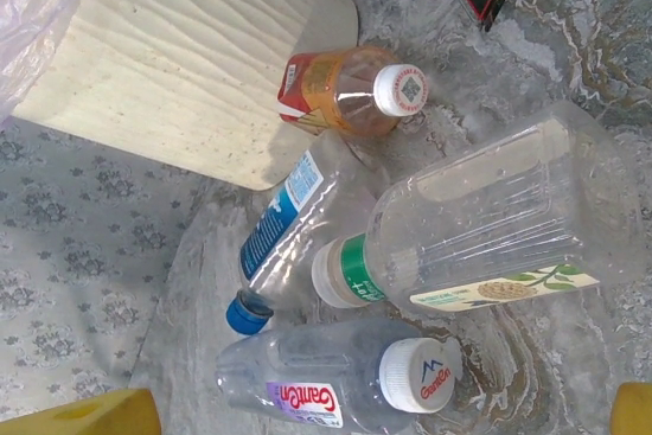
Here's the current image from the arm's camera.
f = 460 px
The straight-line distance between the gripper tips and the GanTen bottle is 12.0 centimetres.
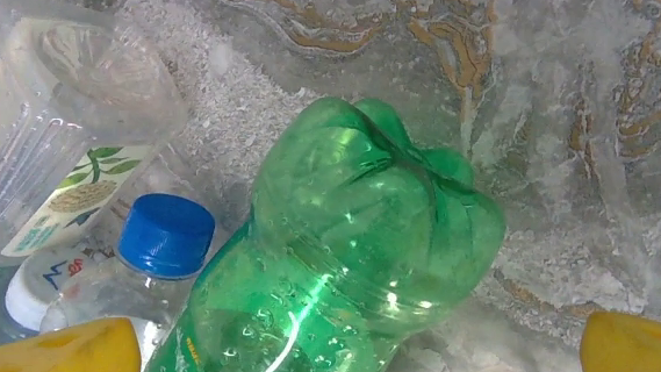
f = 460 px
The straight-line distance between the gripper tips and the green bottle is 1.4 centimetres.
